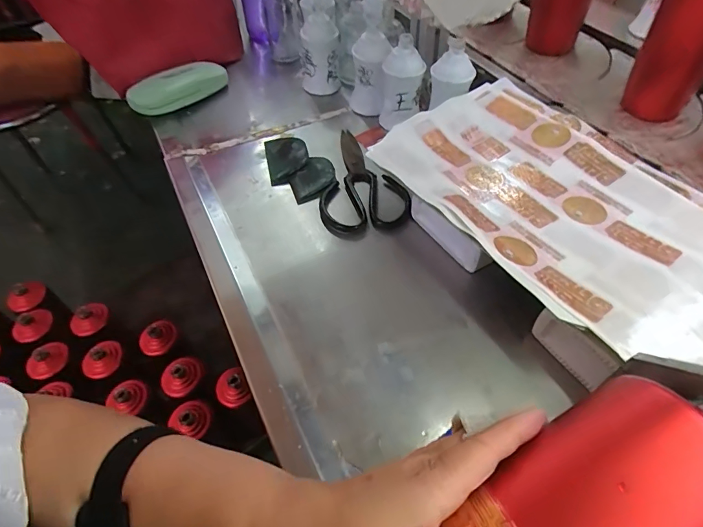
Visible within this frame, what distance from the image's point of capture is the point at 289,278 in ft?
1.51

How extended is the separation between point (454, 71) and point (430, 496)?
1.605 ft

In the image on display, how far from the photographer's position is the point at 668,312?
1.083ft

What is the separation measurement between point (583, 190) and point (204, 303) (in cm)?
93.6

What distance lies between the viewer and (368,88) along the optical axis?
59.8 cm

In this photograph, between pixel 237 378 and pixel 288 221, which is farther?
pixel 237 378

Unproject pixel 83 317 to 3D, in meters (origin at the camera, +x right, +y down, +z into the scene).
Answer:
(-0.564, 0.114, 0.899)

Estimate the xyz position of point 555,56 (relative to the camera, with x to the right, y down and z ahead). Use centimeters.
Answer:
(32.3, -32.7, 67.4)

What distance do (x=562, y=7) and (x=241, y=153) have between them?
1.684 feet

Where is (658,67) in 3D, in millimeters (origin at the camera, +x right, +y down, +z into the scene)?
(366, -233, 509)

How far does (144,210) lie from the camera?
4.572 ft

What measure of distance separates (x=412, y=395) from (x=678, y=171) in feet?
1.30

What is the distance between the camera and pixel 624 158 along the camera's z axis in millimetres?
452

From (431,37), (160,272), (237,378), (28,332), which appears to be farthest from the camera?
(160,272)

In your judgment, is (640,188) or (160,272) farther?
(160,272)

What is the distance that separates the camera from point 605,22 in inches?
27.71

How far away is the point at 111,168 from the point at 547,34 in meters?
1.35

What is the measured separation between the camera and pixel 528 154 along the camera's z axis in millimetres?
474

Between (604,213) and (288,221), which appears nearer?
(604,213)

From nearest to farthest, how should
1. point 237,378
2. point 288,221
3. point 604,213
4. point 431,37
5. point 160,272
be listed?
1. point 604,213
2. point 288,221
3. point 431,37
4. point 237,378
5. point 160,272

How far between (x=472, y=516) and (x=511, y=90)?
0.49 metres

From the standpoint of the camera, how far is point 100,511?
0.25m

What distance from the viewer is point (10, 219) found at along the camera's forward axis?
50.60 inches
